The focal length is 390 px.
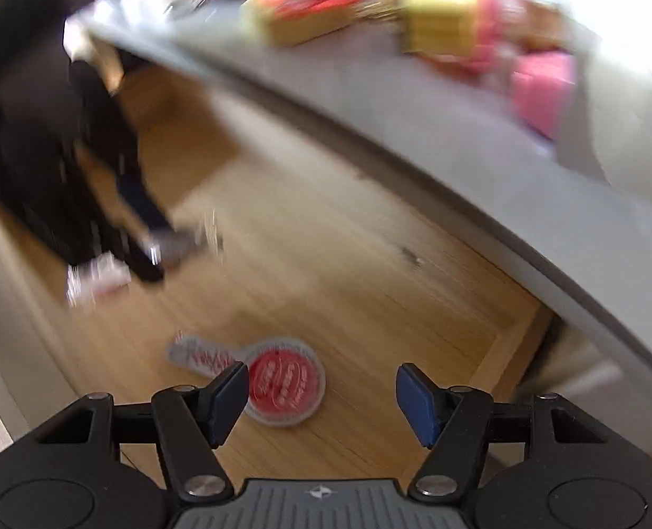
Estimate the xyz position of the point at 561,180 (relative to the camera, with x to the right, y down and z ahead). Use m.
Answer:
(0.102, -0.038, 0.146)

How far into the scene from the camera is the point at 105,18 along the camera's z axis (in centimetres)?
21.8

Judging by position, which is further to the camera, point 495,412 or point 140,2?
point 140,2

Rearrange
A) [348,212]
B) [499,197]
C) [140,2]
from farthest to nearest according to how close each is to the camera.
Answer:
[348,212] > [140,2] > [499,197]

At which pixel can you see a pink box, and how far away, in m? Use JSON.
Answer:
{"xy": [544, 90], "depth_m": 0.132}

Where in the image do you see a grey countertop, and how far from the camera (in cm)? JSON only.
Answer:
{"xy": [422, 132], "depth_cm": 15.4}

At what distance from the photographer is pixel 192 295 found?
0.298 meters

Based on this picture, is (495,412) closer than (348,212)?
Yes

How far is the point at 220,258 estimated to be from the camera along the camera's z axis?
313 millimetres

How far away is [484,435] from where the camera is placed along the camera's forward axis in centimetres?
7.1

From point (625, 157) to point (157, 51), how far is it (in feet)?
0.882

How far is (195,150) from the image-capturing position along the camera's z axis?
37.5cm

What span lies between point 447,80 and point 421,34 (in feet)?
0.089

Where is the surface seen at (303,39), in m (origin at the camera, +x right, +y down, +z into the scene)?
(-0.011, -0.117, 0.179)

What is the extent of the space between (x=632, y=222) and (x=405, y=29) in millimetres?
137

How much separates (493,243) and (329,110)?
0.087m

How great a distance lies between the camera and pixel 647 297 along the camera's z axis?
0.122 metres

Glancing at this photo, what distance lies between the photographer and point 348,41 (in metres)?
0.182

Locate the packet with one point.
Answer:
(183, 246)

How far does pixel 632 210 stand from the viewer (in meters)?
0.142
